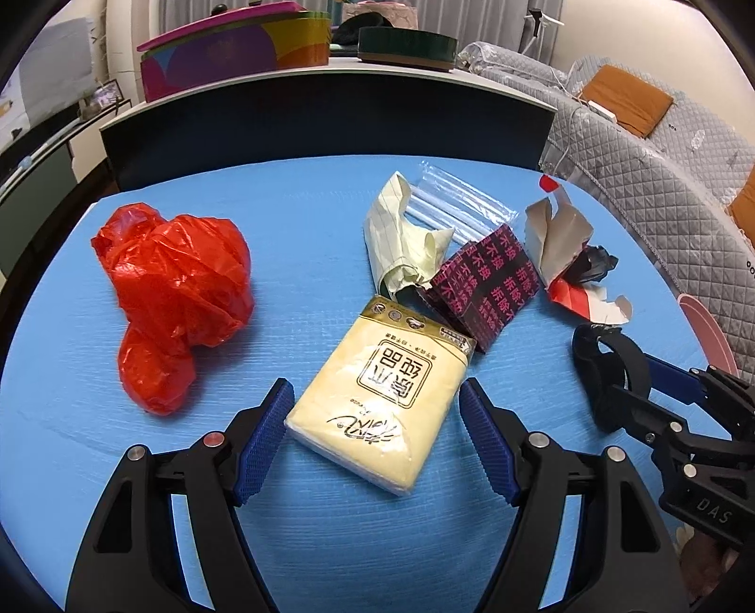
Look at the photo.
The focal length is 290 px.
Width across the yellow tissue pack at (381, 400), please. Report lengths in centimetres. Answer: It measures about 5.1 cm.
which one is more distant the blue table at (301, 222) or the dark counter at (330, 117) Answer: The dark counter sits farther back.
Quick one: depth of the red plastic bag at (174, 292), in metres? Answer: The red plastic bag at (174, 292) sits about 0.089 m away.
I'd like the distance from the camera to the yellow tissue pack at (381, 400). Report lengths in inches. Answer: Maybe 4.0 in.
